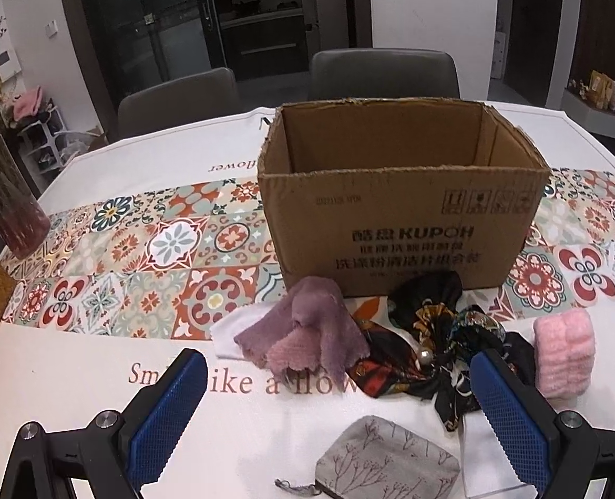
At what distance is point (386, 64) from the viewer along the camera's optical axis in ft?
2.252

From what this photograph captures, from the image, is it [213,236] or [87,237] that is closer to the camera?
[213,236]

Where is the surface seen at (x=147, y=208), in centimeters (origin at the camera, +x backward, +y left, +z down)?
(-51.5, 28.1, -7.3)

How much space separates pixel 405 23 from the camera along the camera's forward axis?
1158mm

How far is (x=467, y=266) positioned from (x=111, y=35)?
6.700ft

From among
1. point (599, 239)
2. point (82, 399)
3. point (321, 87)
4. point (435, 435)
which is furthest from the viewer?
point (321, 87)

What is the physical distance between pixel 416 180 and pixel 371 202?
3.8 cm

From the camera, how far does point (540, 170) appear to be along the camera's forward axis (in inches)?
7.84

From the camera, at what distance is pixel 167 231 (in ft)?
1.489

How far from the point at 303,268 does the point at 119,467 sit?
251 mm

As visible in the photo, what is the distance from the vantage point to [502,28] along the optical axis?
250.4cm

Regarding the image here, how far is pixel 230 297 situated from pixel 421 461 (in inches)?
10.18

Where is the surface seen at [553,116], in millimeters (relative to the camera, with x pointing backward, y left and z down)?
(-609, -626, -358)

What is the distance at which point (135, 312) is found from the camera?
1.181 ft

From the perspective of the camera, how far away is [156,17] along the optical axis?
124.3 cm

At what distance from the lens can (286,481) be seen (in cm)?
21.5

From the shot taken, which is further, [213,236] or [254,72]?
[254,72]

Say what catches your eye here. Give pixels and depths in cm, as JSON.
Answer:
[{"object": "open-topped cardboard box", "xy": [405, 218], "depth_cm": 24.5}, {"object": "pink fluffy roll", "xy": [565, 350], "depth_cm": 19.1}, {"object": "grey pouch", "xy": [390, 475], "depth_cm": 19.5}, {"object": "dark patterned scarf", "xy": [437, 344], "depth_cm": 25.7}, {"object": "purple cloth", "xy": [305, 333], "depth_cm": 26.4}]
